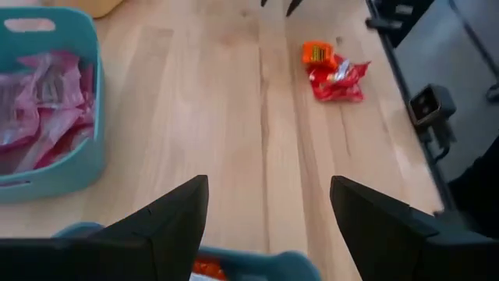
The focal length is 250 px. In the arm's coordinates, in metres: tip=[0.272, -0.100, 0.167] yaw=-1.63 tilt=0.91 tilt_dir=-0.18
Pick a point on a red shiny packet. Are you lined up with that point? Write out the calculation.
Red shiny packet: pixel (333, 82)
Where the gripper would land if lowered straight down: (235, 250)
Offset right in the image ≈ 0.136 m
Offset up in the image ≈ 0.231 m
Image right, in the arm's axes = (cos(yaw), sin(yaw)) = (cos(-1.63), sin(-1.63)) = (-0.059, -0.998)
Image up, in the arm's axes = (-sin(yaw), cos(yaw)) = (0.998, -0.059)
Move = offset right · image right + offset up · image up = 0.136 · (-0.059, -0.998) + 0.231 · (0.998, -0.059) = (0.223, -0.149) m
New position = tip + move = (0.272, -0.100) + (0.223, -0.149) = (0.495, -0.249) m
Distance to move = √(0.223² + (-0.149)²) = 0.268 m
Lined up (within 0.02 m)? 0.268 ≥ 0.02, so no
